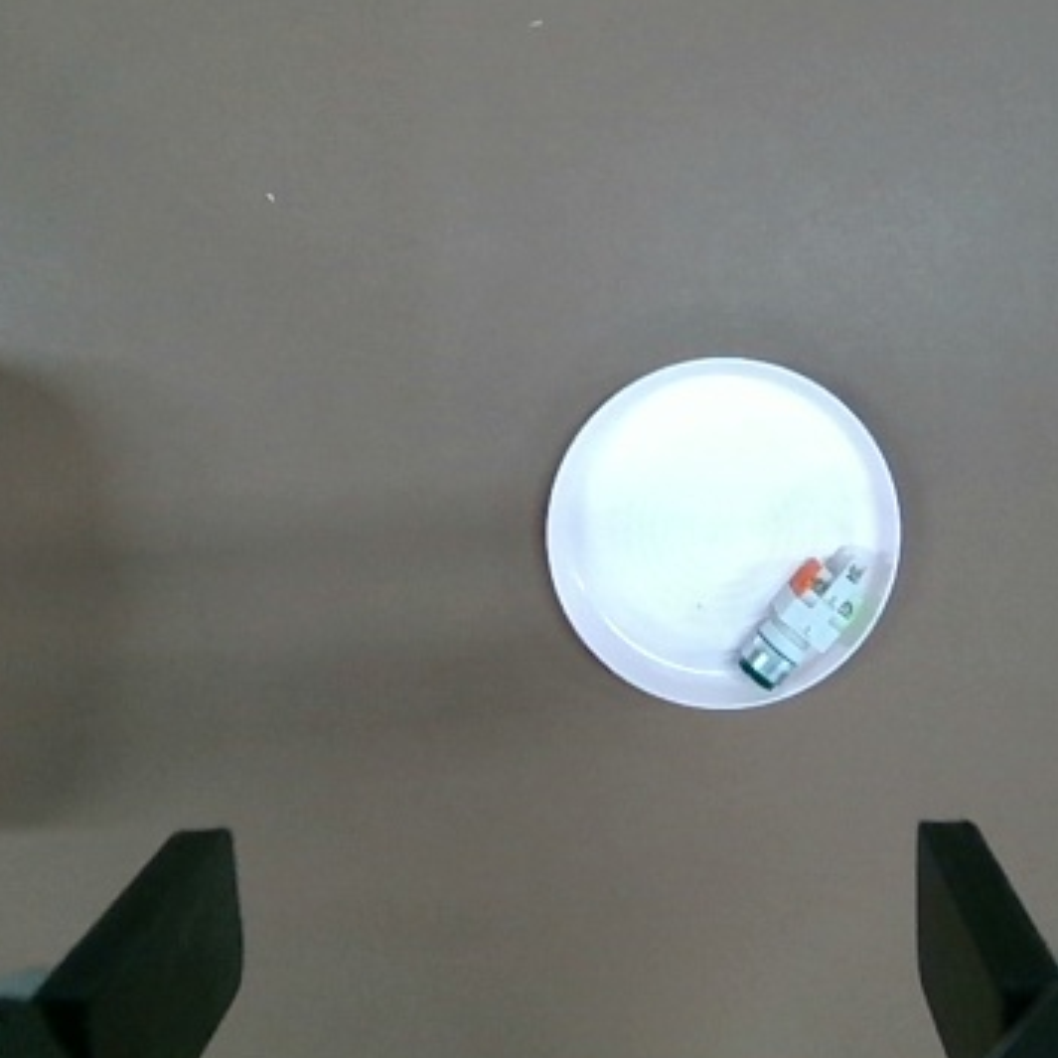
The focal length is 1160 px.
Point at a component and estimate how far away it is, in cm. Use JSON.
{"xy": [797, 612], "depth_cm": 59.3}
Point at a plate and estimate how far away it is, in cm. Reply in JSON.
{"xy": [678, 517], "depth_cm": 61.7}
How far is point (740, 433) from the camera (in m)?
0.61
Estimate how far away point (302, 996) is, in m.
0.63
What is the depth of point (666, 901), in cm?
63.1
